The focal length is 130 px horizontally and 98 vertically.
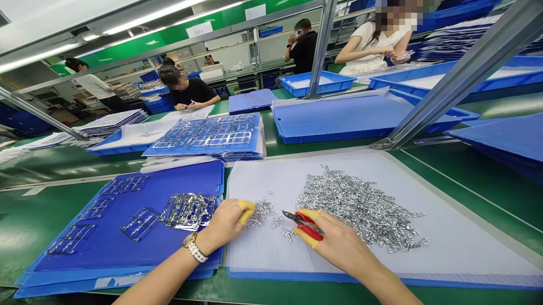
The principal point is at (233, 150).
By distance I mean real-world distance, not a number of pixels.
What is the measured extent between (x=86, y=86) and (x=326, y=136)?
325.0 cm

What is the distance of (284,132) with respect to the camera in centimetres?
51.7

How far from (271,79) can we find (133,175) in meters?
3.297

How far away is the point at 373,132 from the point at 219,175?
591 millimetres

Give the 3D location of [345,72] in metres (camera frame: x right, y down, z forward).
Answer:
(1.004, -0.928, 1.179)

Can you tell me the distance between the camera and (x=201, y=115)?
105.8cm

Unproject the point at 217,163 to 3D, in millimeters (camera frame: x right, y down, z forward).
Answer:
(-65, 67, 527)

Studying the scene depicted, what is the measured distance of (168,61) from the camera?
1030 mm

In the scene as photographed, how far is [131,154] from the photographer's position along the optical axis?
113.8cm

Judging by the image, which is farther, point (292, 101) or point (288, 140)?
point (292, 101)

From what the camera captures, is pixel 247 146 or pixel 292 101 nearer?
pixel 247 146

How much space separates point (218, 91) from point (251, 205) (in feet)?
13.109

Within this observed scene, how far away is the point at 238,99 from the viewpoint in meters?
1.125

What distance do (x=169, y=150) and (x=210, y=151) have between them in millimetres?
194

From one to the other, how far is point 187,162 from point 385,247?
0.606 metres

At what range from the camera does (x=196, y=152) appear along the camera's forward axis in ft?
1.712

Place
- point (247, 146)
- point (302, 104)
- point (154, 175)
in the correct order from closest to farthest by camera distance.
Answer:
1. point (247, 146)
2. point (154, 175)
3. point (302, 104)

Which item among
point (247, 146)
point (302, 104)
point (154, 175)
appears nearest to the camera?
point (247, 146)

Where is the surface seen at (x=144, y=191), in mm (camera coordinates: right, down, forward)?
(-333, 202, 493)

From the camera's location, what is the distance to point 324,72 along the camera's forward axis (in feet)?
3.527

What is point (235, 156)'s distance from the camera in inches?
18.08

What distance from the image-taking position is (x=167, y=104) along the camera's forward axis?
100.70 inches

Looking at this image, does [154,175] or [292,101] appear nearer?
[154,175]
